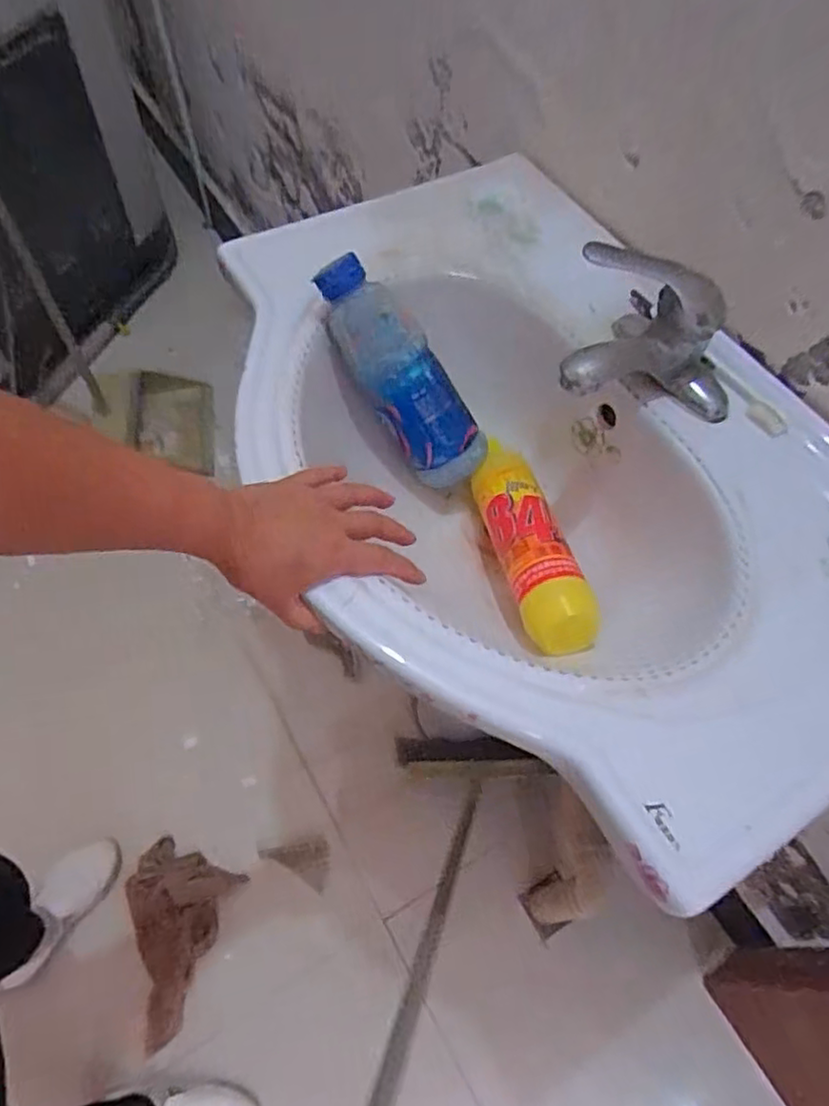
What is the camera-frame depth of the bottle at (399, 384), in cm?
59.5
